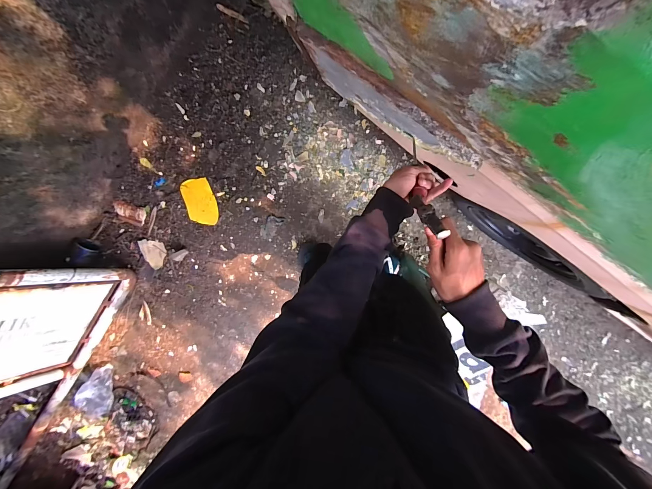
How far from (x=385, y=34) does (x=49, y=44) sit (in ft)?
3.487

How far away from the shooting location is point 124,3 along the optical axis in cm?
92.7

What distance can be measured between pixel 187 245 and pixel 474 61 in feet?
4.433

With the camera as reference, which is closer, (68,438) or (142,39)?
(142,39)

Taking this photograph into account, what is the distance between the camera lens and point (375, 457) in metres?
0.237

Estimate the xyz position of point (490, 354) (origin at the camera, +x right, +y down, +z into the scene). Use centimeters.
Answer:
(21.2, 14.2, 37.0)

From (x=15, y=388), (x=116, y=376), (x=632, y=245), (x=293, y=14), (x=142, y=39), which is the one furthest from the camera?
(x=116, y=376)

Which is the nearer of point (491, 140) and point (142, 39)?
point (491, 140)

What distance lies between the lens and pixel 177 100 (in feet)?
4.147

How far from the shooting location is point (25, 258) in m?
1.145

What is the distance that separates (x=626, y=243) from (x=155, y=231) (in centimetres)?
154.8

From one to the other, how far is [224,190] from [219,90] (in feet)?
1.406

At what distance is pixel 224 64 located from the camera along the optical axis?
122.8 cm

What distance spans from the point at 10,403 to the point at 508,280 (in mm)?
2510

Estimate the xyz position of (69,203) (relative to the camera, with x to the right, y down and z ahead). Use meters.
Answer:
(-1.053, -0.167, 1.175)

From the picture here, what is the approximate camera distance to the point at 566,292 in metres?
1.229

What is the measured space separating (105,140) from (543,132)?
1437 mm

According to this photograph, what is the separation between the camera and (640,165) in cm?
23.6

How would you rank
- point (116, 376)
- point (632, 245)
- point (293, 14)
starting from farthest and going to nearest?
point (116, 376) > point (293, 14) > point (632, 245)

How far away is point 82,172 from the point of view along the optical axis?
1144 millimetres

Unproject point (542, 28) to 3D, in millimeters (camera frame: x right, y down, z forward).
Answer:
(142, -142, 189)

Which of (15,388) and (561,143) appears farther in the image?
(15,388)

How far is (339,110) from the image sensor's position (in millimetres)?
1215
